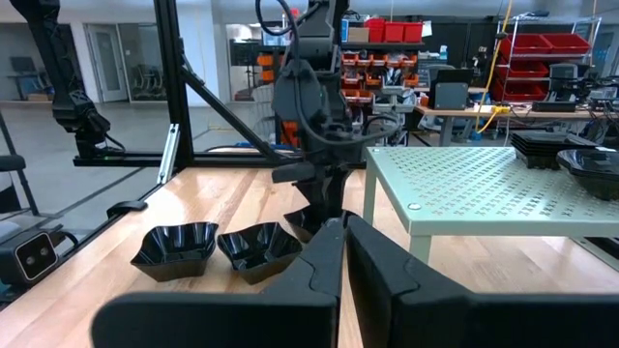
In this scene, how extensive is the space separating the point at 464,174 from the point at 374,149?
0.121 m

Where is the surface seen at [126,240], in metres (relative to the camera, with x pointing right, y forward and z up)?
(-0.264, 0.452, -0.094)

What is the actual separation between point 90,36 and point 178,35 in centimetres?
417.3

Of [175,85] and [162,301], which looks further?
[175,85]

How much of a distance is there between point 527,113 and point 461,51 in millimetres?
1309

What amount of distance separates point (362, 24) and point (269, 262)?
2306mm

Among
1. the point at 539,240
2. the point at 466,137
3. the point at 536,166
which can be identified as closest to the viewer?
the point at 536,166

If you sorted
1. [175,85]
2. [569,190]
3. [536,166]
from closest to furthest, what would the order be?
1. [569,190]
2. [536,166]
3. [175,85]

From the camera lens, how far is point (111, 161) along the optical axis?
2.549 feet

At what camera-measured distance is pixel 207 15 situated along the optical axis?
363.4 centimetres

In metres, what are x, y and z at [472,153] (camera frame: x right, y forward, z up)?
(0.200, 0.382, 0.028)

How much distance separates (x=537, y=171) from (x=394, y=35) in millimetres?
2216

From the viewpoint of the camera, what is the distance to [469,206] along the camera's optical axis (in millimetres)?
246

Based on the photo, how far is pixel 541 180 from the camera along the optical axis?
29.4 centimetres

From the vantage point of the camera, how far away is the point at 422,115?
2557mm

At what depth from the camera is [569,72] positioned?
110.01 inches

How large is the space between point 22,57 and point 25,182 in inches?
83.13

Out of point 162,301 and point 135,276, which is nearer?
point 162,301

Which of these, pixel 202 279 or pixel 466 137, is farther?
pixel 466 137

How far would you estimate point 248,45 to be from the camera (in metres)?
3.656

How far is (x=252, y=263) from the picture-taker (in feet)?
1.294

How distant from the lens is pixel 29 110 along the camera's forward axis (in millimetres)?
3790

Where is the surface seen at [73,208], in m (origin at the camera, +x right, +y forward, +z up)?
(-1.835, 2.424, -0.254)
